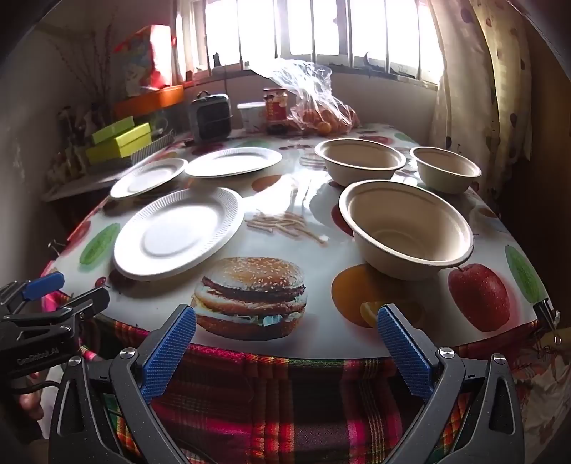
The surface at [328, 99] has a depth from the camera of 0.53 meters.
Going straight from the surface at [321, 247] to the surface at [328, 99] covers 0.53 meters.
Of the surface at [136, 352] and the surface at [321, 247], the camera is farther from the surface at [321, 247].
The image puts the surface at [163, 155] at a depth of 0.52 meters.
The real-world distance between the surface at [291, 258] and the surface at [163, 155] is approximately 0.53 meters.
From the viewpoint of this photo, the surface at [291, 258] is 0.20 meters away.
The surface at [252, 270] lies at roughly 0.19 meters from the camera.
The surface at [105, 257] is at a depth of 0.22 meters.
